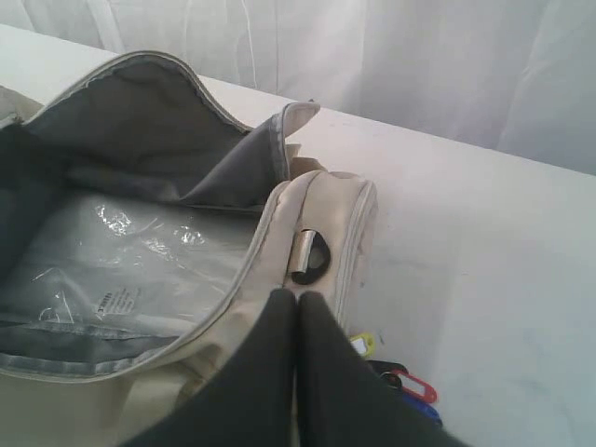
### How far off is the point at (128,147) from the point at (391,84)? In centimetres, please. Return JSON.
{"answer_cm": 44.5}

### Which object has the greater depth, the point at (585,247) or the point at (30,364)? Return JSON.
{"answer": "point at (585,247)"}

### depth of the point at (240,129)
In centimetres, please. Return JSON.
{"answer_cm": 56.5}

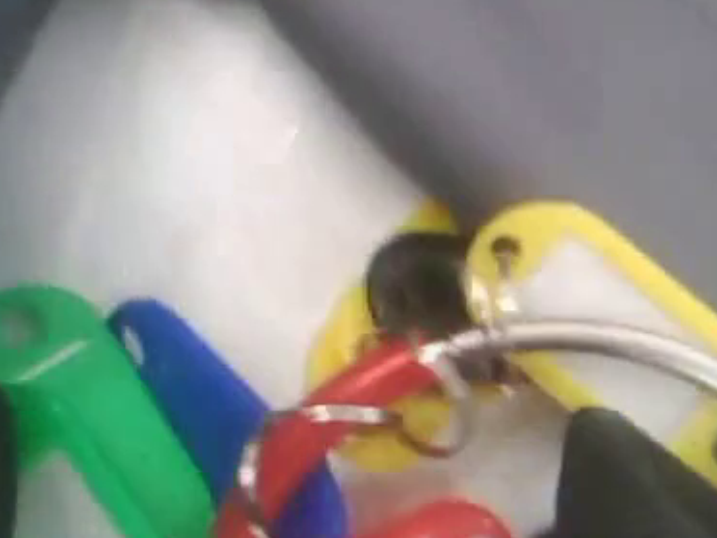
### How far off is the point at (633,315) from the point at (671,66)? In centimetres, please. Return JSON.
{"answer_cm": 4.2}

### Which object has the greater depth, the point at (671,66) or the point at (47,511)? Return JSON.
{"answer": "point at (671,66)"}

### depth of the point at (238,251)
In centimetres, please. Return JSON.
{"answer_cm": 14.4}

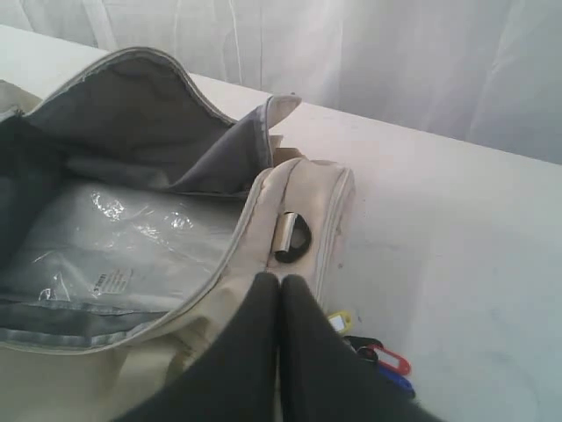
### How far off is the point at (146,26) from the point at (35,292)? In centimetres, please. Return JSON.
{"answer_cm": 66.1}

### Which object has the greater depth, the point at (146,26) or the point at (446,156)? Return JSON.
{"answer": "point at (146,26)"}

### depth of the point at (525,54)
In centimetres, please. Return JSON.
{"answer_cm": 63.7}

